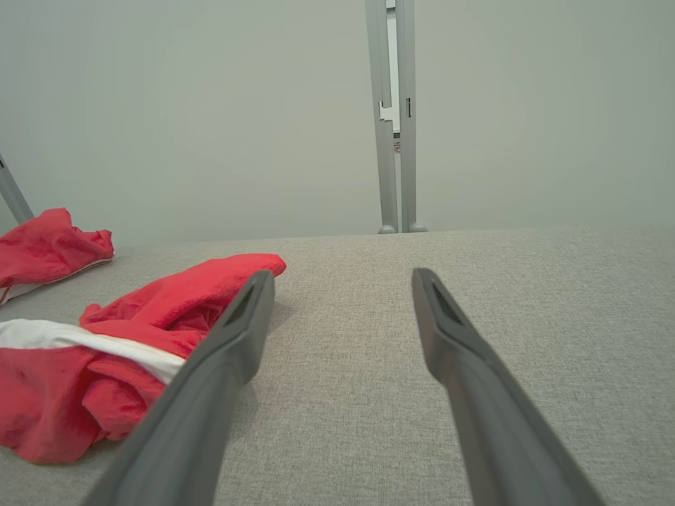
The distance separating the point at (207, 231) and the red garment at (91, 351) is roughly 69.7 cm.
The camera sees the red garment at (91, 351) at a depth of 19.6 cm.
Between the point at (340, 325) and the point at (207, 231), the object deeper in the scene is the point at (207, 231).
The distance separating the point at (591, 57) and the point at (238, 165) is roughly 69.4 cm.
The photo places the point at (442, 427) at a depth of 21.3 cm.
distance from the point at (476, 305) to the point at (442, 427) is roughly 12.5 cm
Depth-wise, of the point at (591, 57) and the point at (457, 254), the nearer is the point at (457, 254).
